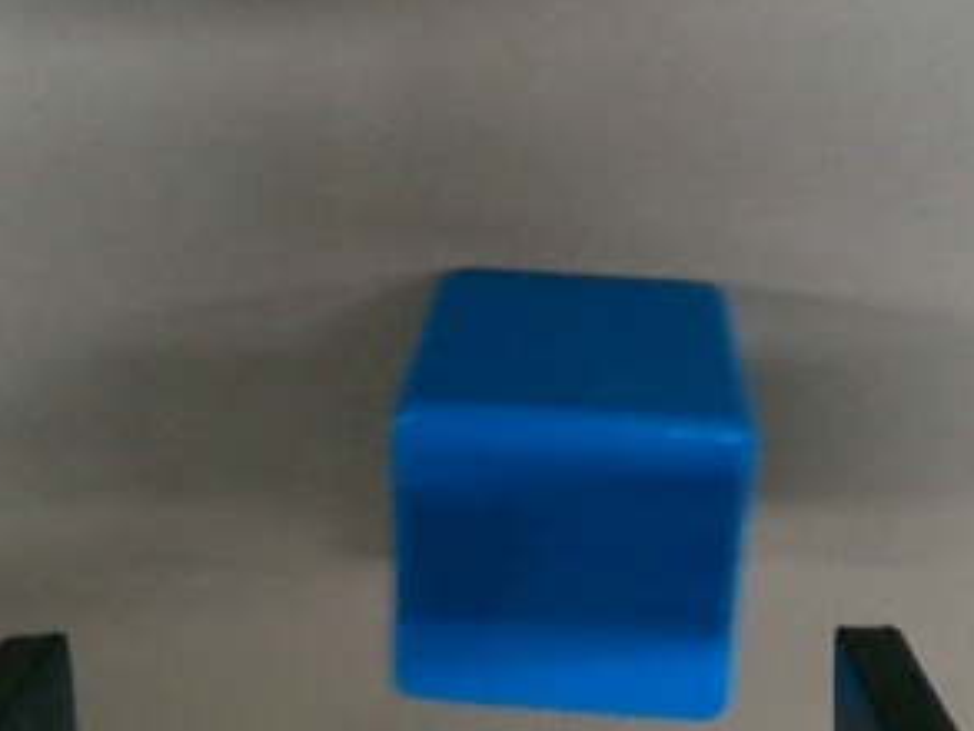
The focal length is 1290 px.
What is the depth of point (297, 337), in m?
0.223
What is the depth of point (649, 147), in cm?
20.9
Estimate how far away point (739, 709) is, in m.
0.243
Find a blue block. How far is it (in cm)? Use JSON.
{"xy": [576, 446], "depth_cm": 17.5}
